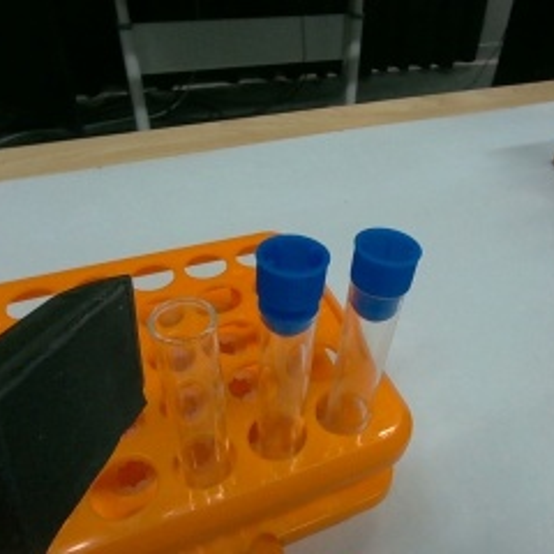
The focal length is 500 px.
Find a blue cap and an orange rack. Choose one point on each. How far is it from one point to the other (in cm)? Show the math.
Blue cap: pixel (292, 255), depth ~ 11.4 cm
Orange rack: pixel (282, 499), depth ~ 14.8 cm
Offset across the image ~ 7.1 cm
Depth offset = 14.8 - 11.4 = 3.4 cm
Distance = sqrt(offset across the image**2 + depth offset**2) = sqrt(7.1**2 + 3.4**2) = 7.9 cm
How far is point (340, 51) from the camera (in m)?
1.805
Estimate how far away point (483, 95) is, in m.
0.598
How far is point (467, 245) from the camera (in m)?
0.324
